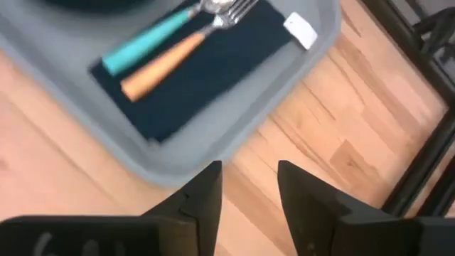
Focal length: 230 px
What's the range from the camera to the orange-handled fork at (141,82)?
Approximately 0.252 m.
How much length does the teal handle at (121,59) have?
Approximately 0.115 m.
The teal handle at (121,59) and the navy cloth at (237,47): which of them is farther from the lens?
The navy cloth.
